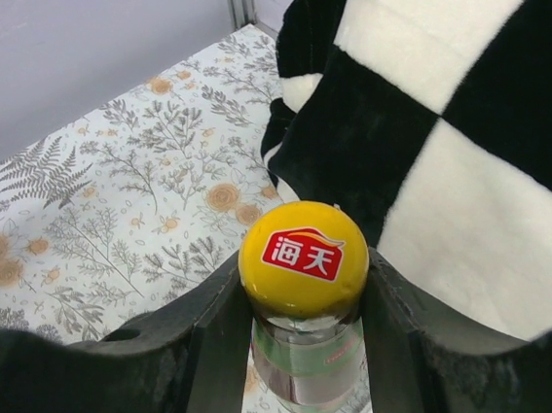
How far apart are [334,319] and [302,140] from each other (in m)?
0.281

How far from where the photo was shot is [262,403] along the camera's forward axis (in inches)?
14.84

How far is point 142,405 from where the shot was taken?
5.6 cm

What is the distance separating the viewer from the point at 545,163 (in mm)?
232

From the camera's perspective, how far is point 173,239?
0.478m

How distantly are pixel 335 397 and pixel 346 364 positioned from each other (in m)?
0.028

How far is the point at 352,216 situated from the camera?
34.7 centimetres

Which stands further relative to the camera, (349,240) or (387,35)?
(387,35)

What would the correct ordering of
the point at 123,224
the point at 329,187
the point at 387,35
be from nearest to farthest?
the point at 387,35, the point at 329,187, the point at 123,224

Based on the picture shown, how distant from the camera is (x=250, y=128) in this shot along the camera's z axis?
22.02 inches

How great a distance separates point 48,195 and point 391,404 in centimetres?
53.2

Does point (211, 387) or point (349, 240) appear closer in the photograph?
point (211, 387)

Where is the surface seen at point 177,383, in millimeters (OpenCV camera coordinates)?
(-14, 26, 63)

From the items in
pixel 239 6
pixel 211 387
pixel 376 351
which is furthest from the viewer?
pixel 239 6

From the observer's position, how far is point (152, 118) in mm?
585

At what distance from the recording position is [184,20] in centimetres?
64.9

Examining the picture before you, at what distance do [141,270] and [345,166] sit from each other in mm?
255

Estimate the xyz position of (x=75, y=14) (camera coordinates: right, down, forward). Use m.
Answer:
(-0.250, -0.242, 0.544)

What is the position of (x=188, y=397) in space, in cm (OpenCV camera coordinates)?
(-1.4, 3.0, 6.7)

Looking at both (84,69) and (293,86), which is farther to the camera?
(84,69)

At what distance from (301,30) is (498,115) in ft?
0.825

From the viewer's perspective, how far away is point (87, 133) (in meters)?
0.578

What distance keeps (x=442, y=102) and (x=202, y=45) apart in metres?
0.522
